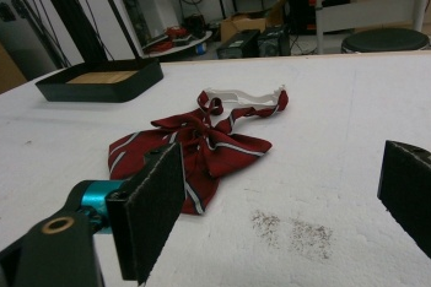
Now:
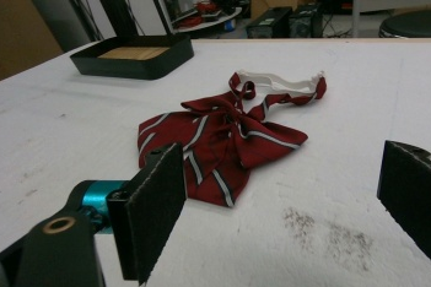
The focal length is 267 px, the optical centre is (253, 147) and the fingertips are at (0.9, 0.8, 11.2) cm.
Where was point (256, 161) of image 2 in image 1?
[223, 170]
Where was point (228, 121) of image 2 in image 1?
[196, 136]
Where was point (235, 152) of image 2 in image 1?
[204, 164]
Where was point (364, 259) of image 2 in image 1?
[324, 249]
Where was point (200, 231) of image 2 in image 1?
[172, 239]
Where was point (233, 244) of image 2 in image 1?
[205, 248]
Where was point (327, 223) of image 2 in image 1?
[291, 221]
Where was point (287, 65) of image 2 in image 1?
[253, 82]
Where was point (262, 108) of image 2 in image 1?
[228, 122]
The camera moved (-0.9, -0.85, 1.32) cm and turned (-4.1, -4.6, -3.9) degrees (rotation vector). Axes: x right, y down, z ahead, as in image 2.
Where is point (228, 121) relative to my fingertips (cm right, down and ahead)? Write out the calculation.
In image 1: (196, 136)
Lens distortion: small
Corrected for the turn = (196, 136) rotated by (4.1, 4.6, 3.9) degrees = (219, 114)
Parallax in x = 219 - 228 = -9 px, too small to triangulate
Estimated depth ≈ 24.0 cm
Right of the camera = (x - centre x) · depth / focal length = (228 - 253) · 24.0 / 267 = -2.2 cm
Down from the camera = (y - centre y) · depth / focal length = (121 - 147) · 24.0 / 267 = -2.3 cm
From the fingertips = (right, down, depth) - fingertips = (-2.2, -2.3, 24.0) - (0.9, 0.8, 11.2) = (-3.1, -3.1, 12.8) cm
Would closing now pinch that exact spot? no
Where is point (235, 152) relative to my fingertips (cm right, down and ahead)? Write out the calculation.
In image 1: (204, 164)
Lens distortion: small
Corrected for the turn = (204, 164) rotated by (4.1, 4.6, 3.9) degrees = (226, 142)
Parallax in y = 142 - 152 = -10 px
Pixels from centre = 142 - 147 = -5 px
Depth = (focal length · move down - pixels from centre · move ahead) / parallax = (267 · (-0.85) - (-5) · 1.32) / (-10) = (-226.95 - (-6.6)) / (-10) = -220.35 / (-10) = 22.0 cm
Right of the camera = (x - centre x) · depth / focal length = (235 - 253) · 22.0 / 267 = -1.5 cm
Down from the camera = (y - centre y) · depth / focal length = (152 - 147) · 22.0 / 267 = 0.4 cm
From the fingertips = (right, down, depth) - fingertips = (-1.5, 0.4, 22.0) - (0.9, 0.8, 11.2) = (-2.4, -0.4, 10.8) cm
Would closing now pinch that exact spot? no
